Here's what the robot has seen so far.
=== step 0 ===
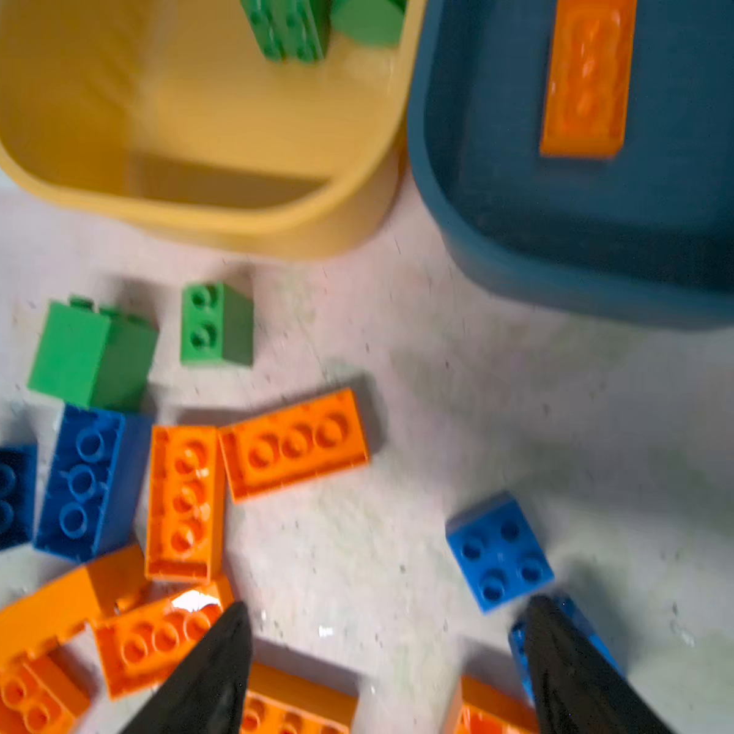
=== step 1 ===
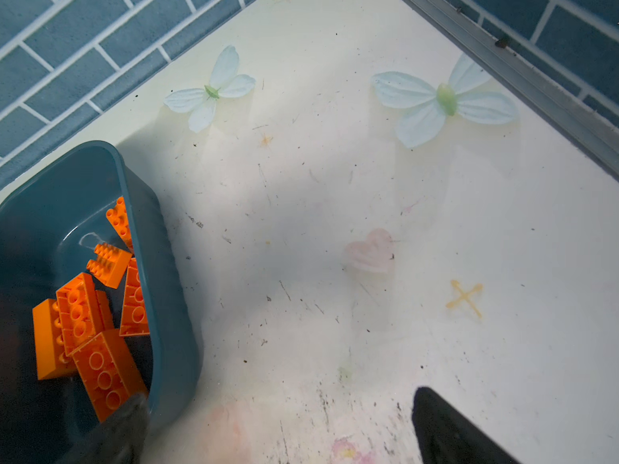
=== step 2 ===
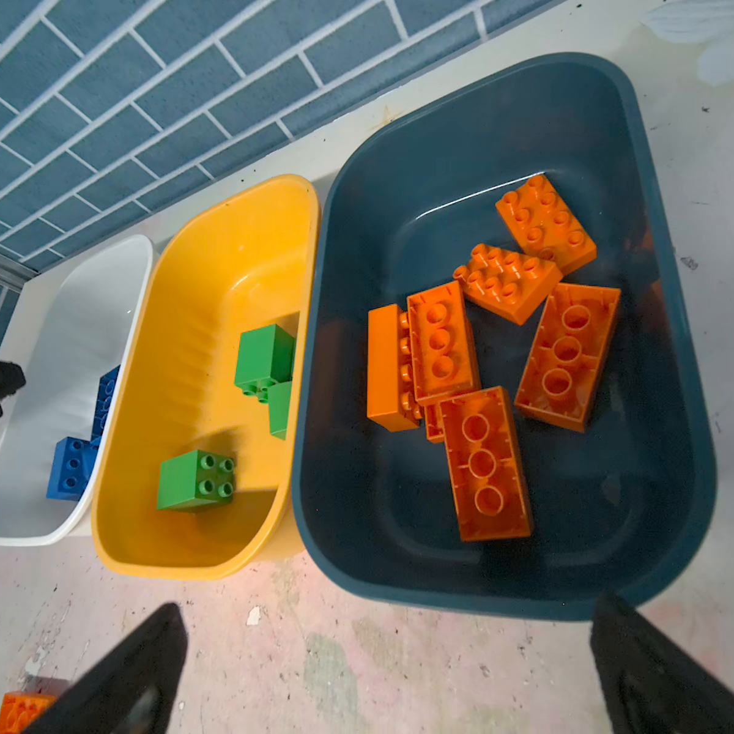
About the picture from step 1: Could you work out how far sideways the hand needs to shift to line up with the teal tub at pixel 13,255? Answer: Just about 10.2 inches to the left.
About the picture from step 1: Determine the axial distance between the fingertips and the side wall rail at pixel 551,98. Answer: That'd be 8.4 inches.
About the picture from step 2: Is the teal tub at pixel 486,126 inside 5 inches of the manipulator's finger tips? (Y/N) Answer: N
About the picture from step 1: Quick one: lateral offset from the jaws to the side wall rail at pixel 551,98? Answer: My estimate is 9.9 inches to the right.
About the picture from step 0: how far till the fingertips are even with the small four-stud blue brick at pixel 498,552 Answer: 2.1 inches in the pointing direction.
